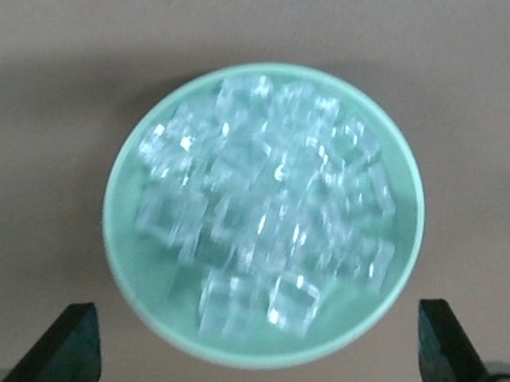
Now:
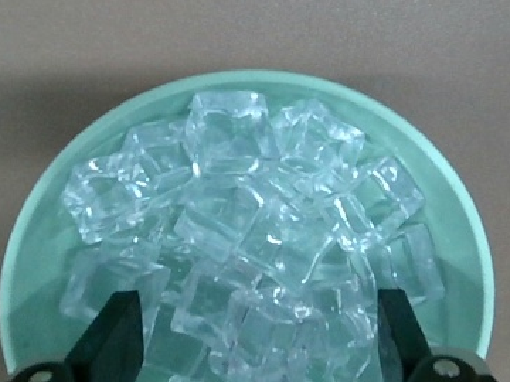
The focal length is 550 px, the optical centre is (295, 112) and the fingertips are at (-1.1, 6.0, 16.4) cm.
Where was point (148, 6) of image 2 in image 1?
[184, 14]
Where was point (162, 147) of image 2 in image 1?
[202, 114]
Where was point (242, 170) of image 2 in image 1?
[257, 129]
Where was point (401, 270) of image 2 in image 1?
[366, 195]
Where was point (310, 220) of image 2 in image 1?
[303, 161]
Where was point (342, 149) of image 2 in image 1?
[324, 113]
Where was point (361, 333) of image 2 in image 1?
[340, 237]
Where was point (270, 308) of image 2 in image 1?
[276, 222]
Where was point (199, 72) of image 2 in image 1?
[222, 60]
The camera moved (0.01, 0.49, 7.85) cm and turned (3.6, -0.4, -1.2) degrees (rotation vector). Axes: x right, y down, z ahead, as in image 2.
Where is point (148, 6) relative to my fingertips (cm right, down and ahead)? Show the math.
In image 1: (184, 14)
Lens distortion: small
Without the rotation = (184, 14) rotated by (-3.6, 0.4, 1.2) degrees = (191, 47)
Parallax in x = 191 - 148 = 43 px
Pixels from centre = 191 - 295 = -104 px
Depth = (focal length * move right - pixels from centre * move ahead) / parallax = (550 * 0.01 - (-104) * 7.85) / 43 = (5.5 - (-816.4)) / 43 = 821.9 / 43 = 19.1 cm
Right of the camera = (x - centre x) * depth / focal length = (148 - 295) * 19.1 / 550 = -5.1 cm
Down from the camera = (y - centre y) * depth / focal length = (6 - 112) * 19.1 / 550 = -3.7 cm
Offset = (right, down, depth) - fingertips = (-5.1, -3.7, 19.1) - (-1.1, 6.0, 16.4) = (-4.0, -9.7, 2.7) cm
Between the fingers? no
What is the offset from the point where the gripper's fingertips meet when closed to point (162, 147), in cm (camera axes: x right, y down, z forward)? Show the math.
In image 1: (202, 114)
Lens distortion: small
Without the rotation = (202, 114) rotated by (-3.6, 0.4, 1.2) degrees = (205, 147)
Parallax in x = 205 - 162 = 43 px
Pixels from centre = 205 - 295 = -90 px
Depth = (focal length * move right - pixels from centre * move ahead) / parallax = (550 * 0.01 - (-90) * 7.85) / 43 = (5.5 - (-706.5)) / 43 = 712 / 43 = 16.6 cm
Right of the camera = (x - centre x) * depth / focal length = (162 - 295) * 16.6 / 550 = -4.0 cm
Down from the camera = (y - centre y) * depth / focal length = (147 - 112) * 16.6 / 550 = 1.1 cm
Offset = (right, down, depth) - fingertips = (-4.0, 1.1, 16.6) - (-1.1, 6.0, 16.4) = (-2.9, -4.9, 0.2) cm
Between the fingers? no
